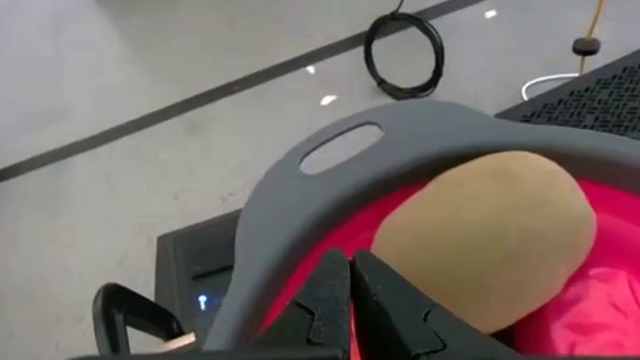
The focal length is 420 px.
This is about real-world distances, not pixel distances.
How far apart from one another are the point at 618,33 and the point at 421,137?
179.7 centimetres

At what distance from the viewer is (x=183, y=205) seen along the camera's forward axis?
1.412 meters

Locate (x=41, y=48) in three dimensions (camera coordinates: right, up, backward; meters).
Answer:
(-1.331, 0.625, -1.976)

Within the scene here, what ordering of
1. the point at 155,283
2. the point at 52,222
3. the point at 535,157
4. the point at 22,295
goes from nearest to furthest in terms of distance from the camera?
the point at 535,157
the point at 155,283
the point at 22,295
the point at 52,222

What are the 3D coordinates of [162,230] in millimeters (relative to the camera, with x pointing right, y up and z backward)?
(-521, -166, -1373)

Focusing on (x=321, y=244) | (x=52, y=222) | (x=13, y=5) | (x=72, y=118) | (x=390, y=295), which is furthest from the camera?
(x=13, y=5)

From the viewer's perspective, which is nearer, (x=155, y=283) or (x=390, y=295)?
(x=390, y=295)

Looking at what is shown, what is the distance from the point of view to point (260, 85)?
1645 millimetres

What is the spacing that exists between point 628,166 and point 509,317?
6.4 cm

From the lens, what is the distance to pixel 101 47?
75.54 inches

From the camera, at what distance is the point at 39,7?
7.094 ft

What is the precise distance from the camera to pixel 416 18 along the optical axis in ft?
4.662

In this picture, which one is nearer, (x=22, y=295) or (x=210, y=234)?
(x=210, y=234)

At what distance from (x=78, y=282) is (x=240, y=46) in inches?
43.26

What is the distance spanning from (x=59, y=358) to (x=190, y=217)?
0.558 meters

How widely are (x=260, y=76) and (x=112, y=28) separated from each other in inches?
34.13

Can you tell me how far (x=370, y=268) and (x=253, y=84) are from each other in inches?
64.42

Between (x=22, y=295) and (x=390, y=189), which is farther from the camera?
(x=22, y=295)

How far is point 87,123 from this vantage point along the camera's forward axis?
1678mm

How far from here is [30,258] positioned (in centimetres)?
139.0

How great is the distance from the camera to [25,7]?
217.9 cm

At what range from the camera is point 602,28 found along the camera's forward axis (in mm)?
1555

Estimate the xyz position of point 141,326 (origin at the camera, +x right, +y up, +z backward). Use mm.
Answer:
(-159, -131, -367)
